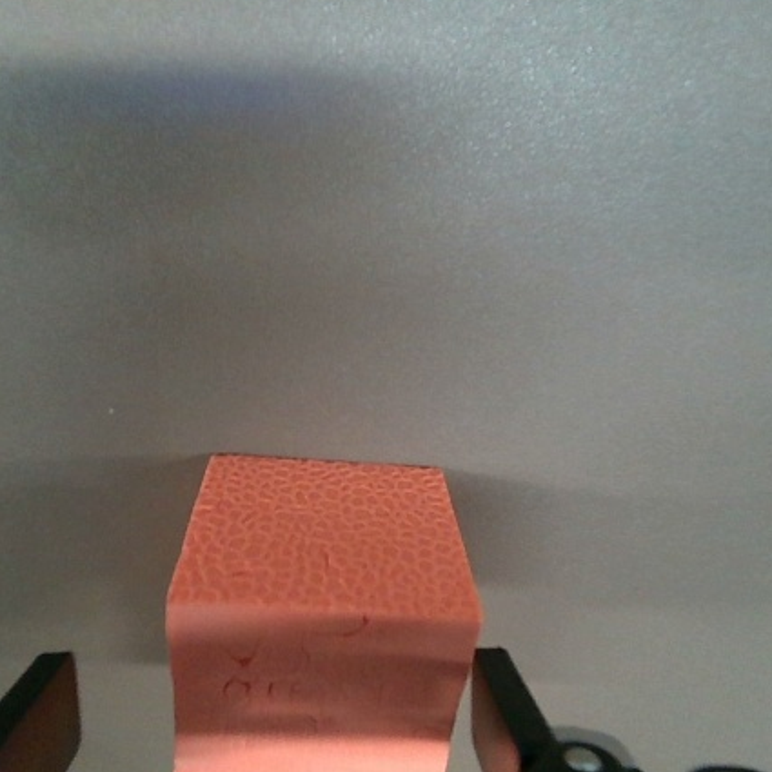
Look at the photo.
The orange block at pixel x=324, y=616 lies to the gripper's right.
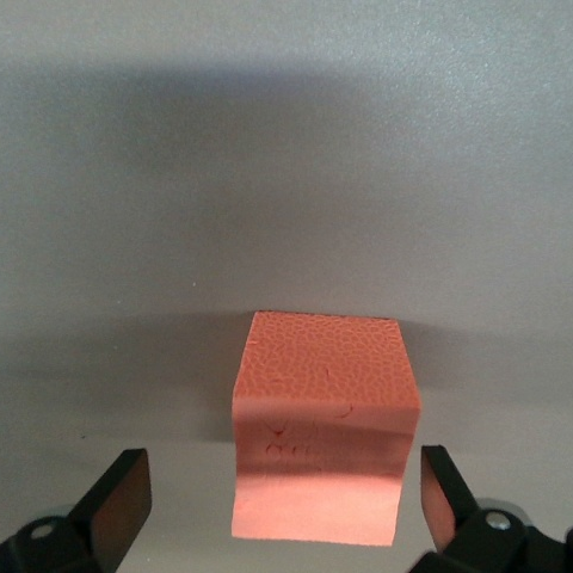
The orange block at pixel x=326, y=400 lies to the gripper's right.
